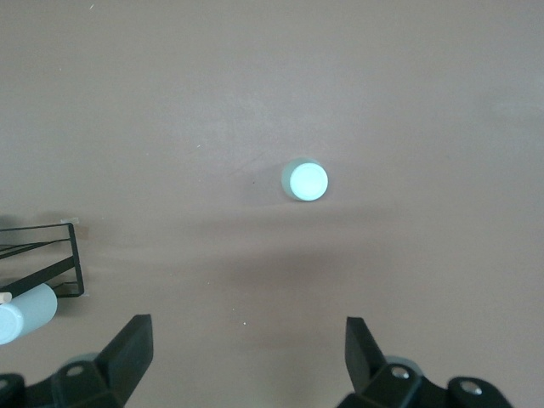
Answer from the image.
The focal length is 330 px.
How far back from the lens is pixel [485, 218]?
about 584 mm

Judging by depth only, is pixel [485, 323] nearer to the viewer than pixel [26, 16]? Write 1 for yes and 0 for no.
0

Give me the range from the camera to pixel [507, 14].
about 540 mm

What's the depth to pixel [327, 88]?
about 549 mm

